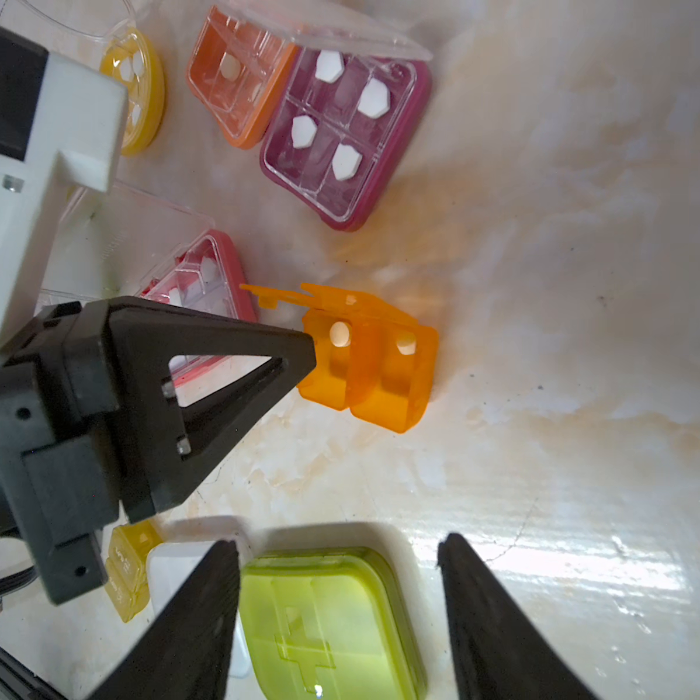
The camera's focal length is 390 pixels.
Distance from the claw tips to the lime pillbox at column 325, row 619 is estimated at 11.5cm.
